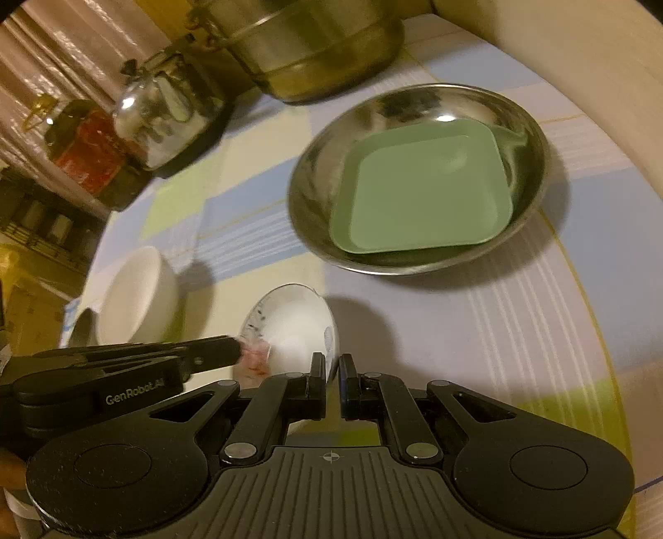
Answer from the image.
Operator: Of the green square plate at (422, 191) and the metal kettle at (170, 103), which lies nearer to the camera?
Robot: Looks like the green square plate.
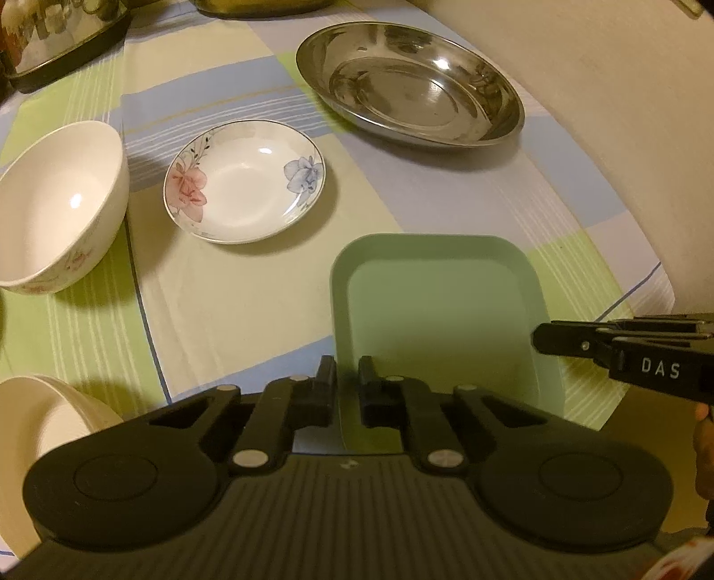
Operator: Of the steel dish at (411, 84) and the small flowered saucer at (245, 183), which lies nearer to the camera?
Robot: Looks like the small flowered saucer.
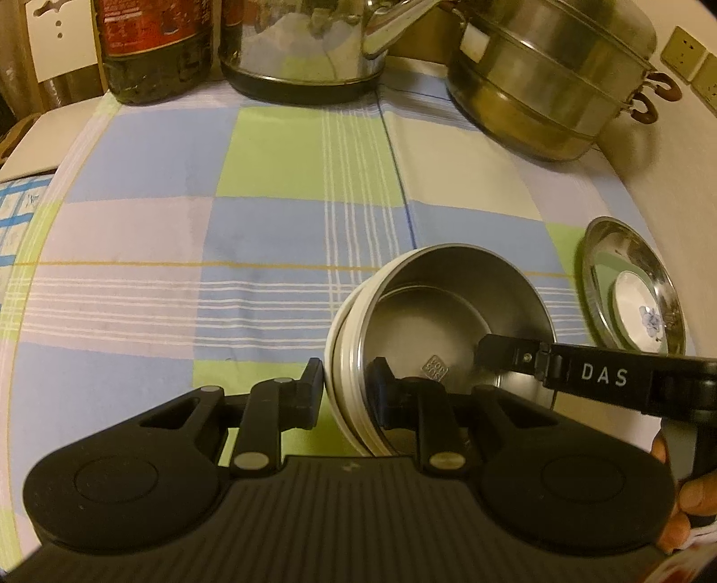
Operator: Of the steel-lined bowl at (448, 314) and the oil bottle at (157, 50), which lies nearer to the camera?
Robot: Looks like the steel-lined bowl.
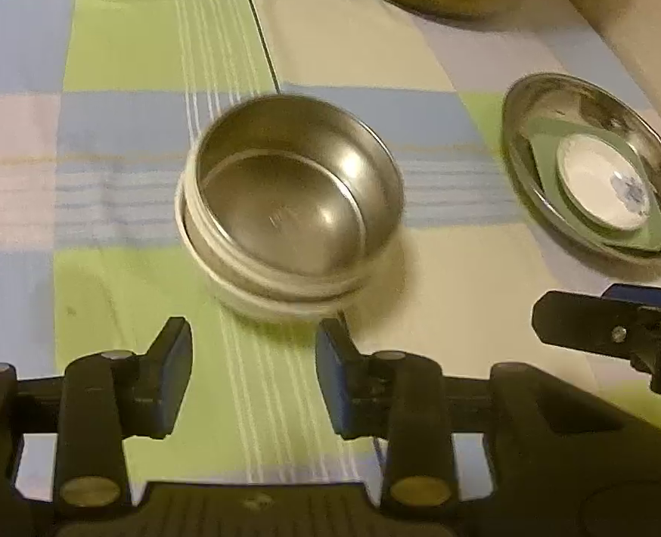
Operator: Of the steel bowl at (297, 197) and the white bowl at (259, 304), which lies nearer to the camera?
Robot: Looks like the white bowl.
